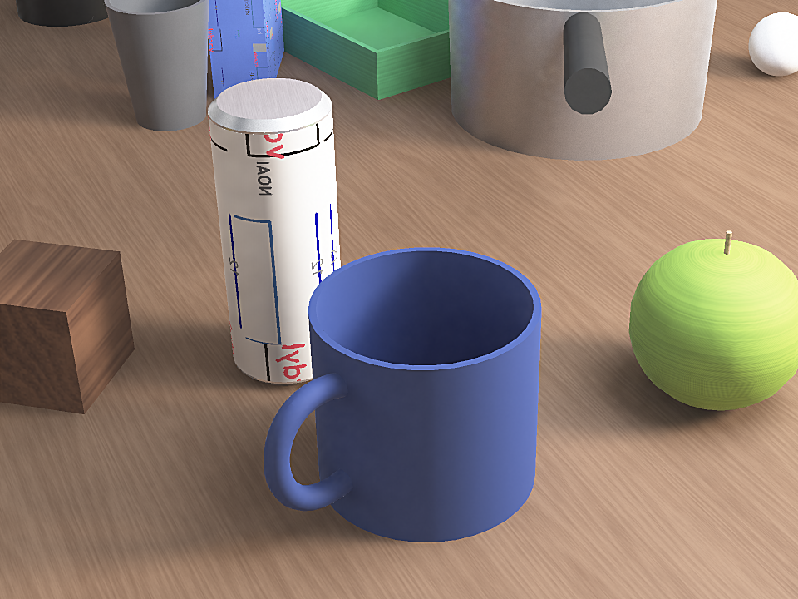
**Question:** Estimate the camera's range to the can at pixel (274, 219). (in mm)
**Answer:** 572 mm or so.

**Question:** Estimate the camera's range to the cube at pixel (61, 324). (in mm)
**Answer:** 583 mm or so.

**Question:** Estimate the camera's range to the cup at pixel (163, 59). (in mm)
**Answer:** 839 mm or so.

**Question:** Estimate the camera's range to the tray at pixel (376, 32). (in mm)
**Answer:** 1009 mm or so.

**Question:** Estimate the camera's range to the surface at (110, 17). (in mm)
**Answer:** 839 mm or so.

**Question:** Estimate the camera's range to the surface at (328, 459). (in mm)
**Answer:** 536 mm or so.

